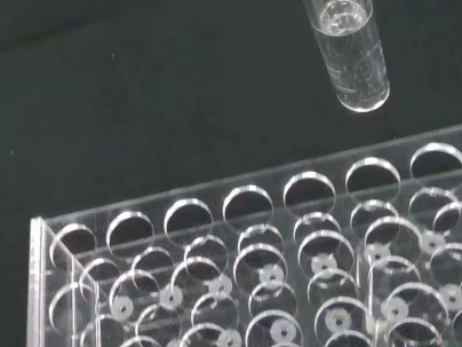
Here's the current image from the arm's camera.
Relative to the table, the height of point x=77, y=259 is 4 cm.
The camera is 32 cm above the table.
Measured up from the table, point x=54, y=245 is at 6 cm.
